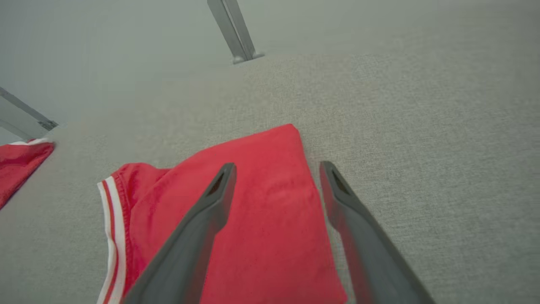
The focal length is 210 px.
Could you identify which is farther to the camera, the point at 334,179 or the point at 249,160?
the point at 249,160

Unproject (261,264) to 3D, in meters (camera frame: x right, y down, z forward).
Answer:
(-0.006, 0.088, 0.162)

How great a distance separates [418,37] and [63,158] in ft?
2.02

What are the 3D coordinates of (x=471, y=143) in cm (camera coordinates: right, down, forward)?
(17.7, -0.7, 17.8)

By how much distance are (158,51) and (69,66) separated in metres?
0.37

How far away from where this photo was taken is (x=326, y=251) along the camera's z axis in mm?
154

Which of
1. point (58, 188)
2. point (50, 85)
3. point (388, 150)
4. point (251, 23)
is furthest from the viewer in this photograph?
point (50, 85)

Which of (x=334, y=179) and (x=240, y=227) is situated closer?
(x=334, y=179)

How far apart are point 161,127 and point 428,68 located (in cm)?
36.9

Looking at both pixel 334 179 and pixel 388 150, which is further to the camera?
pixel 388 150

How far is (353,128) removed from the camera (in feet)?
0.72

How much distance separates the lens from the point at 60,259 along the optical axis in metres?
0.24

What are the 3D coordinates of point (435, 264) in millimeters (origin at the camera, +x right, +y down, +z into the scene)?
(117, 80, 143)

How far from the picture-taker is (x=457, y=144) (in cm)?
18.1

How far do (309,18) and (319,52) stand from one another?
0.33 meters

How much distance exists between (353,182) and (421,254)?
71mm

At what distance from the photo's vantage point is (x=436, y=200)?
163mm

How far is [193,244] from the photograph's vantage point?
0.07m

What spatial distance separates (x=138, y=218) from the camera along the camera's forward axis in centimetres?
20.0

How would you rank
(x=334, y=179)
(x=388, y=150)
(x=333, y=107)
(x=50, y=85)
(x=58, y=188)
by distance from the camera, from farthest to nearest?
(x=50, y=85)
(x=58, y=188)
(x=333, y=107)
(x=388, y=150)
(x=334, y=179)

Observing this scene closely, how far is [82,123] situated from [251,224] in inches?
19.47

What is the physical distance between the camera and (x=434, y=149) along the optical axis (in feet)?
0.60

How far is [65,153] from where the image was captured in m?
0.38
